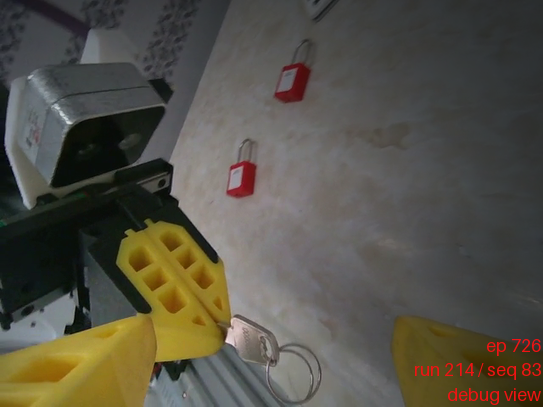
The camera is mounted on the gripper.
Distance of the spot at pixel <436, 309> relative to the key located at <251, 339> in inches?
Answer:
They're about 6.9 inches apart.
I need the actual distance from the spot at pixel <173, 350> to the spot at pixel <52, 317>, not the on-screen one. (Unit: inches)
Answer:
They're about 15.0 inches apart.
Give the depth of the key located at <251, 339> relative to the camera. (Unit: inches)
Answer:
About 5.5 inches.
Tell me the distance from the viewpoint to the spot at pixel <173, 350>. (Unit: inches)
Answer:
5.7 inches.
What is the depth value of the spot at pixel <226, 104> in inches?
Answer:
Roughly 23.4 inches from the viewpoint.
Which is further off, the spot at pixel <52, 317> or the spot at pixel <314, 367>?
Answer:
I'd go with the spot at pixel <52, 317>.
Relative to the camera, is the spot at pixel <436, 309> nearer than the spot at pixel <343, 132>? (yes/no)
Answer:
yes
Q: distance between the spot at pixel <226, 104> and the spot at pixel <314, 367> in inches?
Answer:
My estimate is 17.8 inches.
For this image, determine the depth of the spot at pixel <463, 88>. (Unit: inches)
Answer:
Estimated at 11.0 inches.
